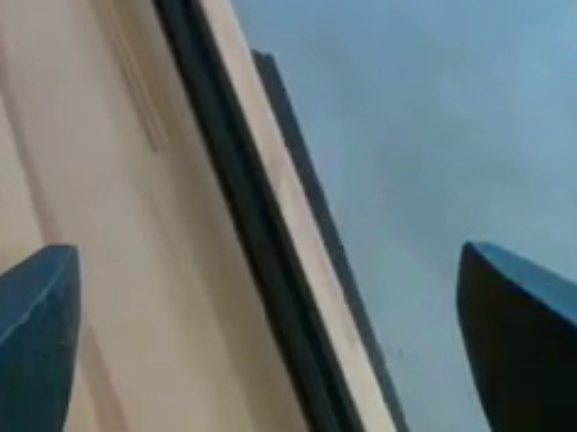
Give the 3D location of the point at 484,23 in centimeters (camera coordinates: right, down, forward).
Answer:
(40.8, -40.9, 170.5)

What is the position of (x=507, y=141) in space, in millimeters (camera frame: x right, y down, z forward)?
(428, -153, 1637)

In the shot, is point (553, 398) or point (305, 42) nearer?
point (553, 398)

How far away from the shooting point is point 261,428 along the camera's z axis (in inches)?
15.80

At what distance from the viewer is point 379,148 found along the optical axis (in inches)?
59.77

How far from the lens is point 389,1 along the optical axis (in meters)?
1.622

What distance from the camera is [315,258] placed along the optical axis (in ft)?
1.393

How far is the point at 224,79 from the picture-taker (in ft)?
1.401

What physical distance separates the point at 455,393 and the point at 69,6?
1.178m

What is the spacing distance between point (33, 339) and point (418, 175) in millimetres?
1479

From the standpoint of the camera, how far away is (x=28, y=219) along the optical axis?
0.382 metres

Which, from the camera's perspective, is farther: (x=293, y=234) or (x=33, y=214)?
(x=293, y=234)

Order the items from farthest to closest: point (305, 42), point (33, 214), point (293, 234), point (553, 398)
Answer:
point (305, 42)
point (293, 234)
point (33, 214)
point (553, 398)

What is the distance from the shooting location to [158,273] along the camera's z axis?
15.79 inches

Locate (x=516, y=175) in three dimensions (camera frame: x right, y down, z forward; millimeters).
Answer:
(441, -84, 1625)

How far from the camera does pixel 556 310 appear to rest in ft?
0.288

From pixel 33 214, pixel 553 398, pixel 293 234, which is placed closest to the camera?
pixel 553 398

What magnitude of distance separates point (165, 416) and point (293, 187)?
13.4cm

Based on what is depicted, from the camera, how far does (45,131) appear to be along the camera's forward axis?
39.7 cm

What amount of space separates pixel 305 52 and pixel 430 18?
0.308 meters

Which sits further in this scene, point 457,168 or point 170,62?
point 457,168

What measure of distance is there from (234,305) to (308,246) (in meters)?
0.049
